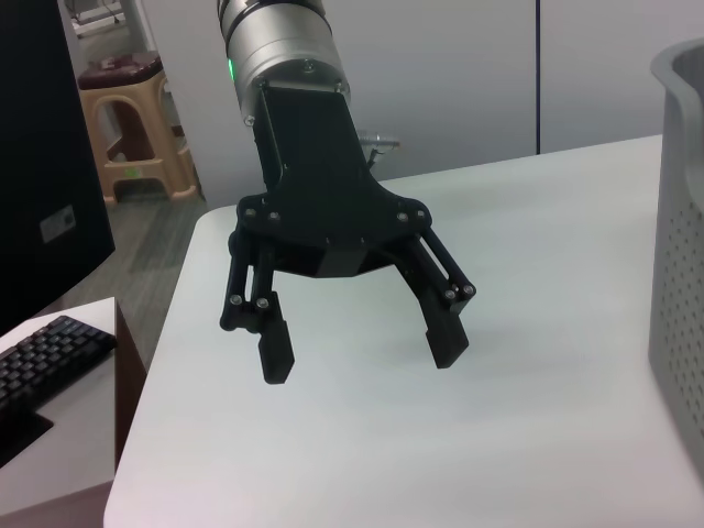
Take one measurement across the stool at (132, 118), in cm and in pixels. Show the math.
True size ≈ 42.9 cm
Edges: (118, 58), (147, 177)
Size in pixels = √((147 - 118)² + (177 - 58)²) = 122 px
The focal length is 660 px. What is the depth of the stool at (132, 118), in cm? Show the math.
Distance = focal length × true size / size in pixels = 660 × 42.9 / 122 = 232.1 cm
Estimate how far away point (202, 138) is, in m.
0.751
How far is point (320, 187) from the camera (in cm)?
30.2
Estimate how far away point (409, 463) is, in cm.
40.1
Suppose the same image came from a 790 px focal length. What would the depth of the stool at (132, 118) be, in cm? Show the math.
Distance = focal length × true size / size in pixels = 790 × 42.9 / 122 = 277.8 cm
